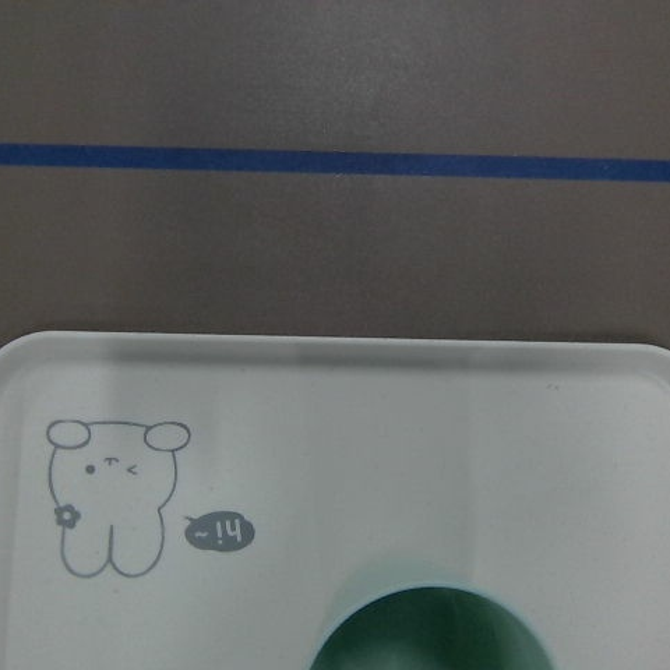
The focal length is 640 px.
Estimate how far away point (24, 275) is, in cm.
28.2
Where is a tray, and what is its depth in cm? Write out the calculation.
Location: (180, 501)
Edge pixels: (339, 339), (339, 623)
Span in the image = 623 - 339 = 284 px
True span ~ 11.6 cm
Depth = focal length * true span / span in the image = 640 * 11.6 / 284 = 26.1 cm
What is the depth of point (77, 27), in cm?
29.6
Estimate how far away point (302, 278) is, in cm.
28.2
